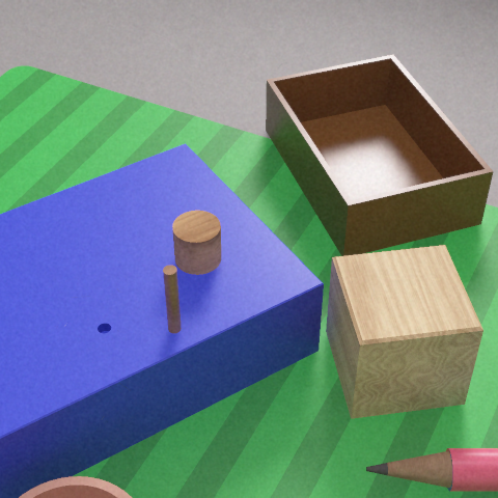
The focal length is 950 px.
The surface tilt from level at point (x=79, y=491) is 90 deg.
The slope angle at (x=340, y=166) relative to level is 0 deg.
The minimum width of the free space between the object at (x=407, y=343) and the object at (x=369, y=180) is 42 mm.
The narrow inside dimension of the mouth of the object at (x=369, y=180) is 63 mm.
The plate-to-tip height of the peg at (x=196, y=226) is 17 mm.
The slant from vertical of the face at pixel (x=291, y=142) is 0 deg.
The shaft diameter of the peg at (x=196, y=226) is 18 mm.
